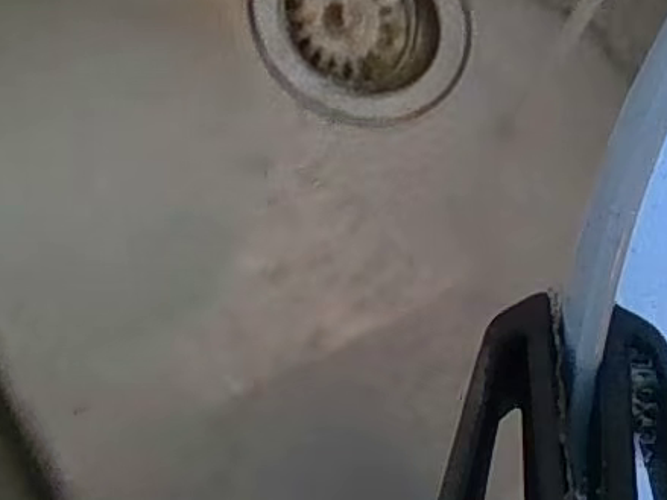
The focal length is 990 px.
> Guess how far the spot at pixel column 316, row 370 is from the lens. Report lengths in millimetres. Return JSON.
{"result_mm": 484}
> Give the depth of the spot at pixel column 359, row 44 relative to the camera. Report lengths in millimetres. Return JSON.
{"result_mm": 535}
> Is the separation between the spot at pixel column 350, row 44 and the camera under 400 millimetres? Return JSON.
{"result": false}
